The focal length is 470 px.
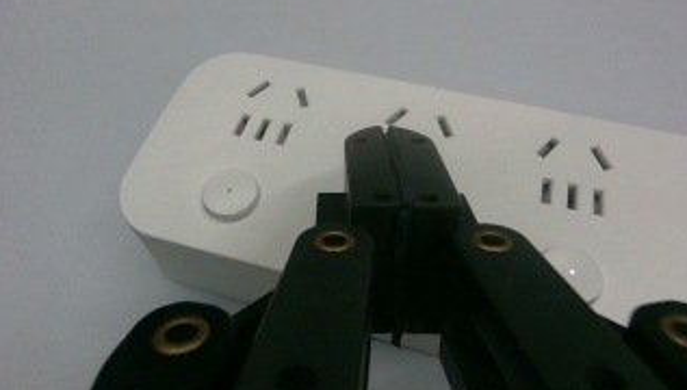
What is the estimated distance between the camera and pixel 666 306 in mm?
64

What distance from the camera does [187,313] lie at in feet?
0.21

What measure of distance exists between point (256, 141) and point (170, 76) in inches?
3.27

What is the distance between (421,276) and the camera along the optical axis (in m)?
0.09

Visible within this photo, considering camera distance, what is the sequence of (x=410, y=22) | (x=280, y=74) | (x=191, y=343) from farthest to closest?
1. (x=410, y=22)
2. (x=280, y=74)
3. (x=191, y=343)

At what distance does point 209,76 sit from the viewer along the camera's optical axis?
0.473 feet

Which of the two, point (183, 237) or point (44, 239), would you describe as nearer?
point (183, 237)

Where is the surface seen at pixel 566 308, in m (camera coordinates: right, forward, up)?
(0.030, 0.062, -0.015)

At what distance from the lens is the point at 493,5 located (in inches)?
8.19

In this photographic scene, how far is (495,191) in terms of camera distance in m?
0.12

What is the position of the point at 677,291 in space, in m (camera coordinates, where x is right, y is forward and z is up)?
(0.076, 0.105, -0.022)

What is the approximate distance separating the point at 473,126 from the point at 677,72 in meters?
0.11

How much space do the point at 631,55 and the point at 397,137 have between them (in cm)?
14.1

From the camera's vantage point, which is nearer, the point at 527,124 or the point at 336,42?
the point at 527,124

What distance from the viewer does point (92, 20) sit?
0.696ft

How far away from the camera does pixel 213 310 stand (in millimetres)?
66

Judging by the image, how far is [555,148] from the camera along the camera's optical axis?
0.415 feet

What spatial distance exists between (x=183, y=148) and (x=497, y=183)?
0.09 metres

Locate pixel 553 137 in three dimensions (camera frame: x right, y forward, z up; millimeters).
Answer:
(58, 129, 16)

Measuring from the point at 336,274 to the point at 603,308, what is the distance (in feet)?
0.23

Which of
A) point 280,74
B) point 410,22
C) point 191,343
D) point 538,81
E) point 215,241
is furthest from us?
point 410,22

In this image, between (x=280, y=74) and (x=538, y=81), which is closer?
(x=280, y=74)

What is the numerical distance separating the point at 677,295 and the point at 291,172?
0.314ft
